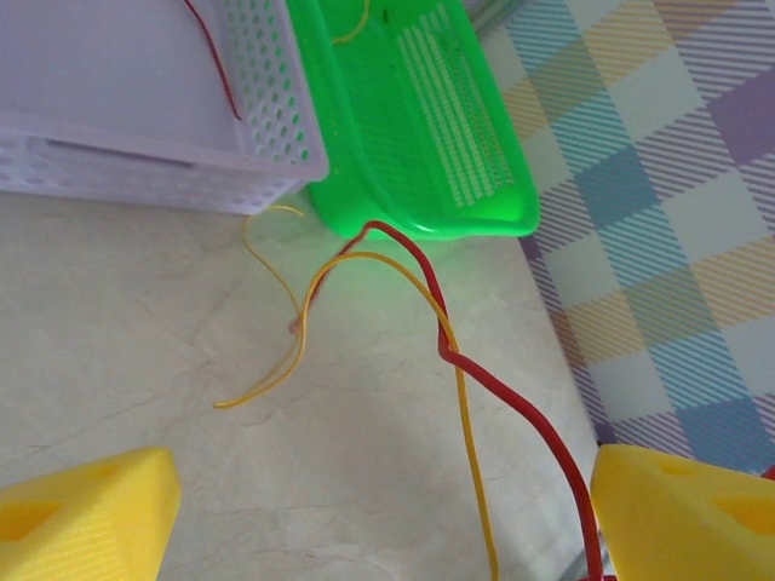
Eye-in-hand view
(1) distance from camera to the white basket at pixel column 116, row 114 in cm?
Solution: roughly 31.7 cm
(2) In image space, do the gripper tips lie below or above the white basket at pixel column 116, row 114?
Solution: below
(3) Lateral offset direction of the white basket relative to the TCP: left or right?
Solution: left
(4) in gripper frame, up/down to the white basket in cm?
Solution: up by 4.1 cm
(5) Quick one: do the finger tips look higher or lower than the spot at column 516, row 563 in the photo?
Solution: higher
